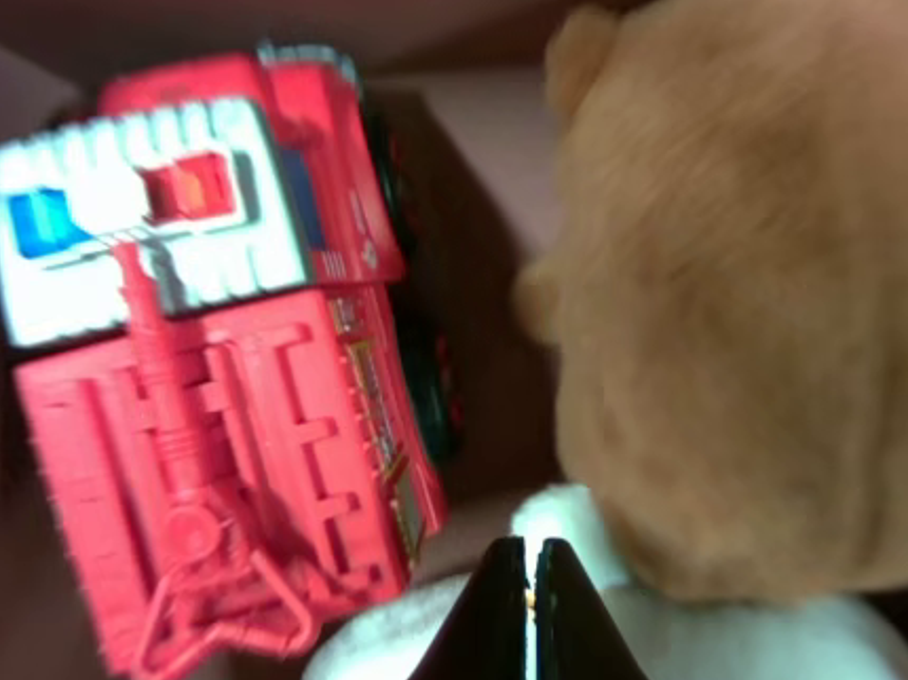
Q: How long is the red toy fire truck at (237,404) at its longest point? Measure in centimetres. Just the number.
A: 9.2
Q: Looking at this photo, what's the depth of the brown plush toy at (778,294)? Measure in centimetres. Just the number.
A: 8.6
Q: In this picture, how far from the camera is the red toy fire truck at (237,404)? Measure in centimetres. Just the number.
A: 9.5
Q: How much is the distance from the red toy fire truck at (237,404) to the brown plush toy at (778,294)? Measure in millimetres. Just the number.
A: 74
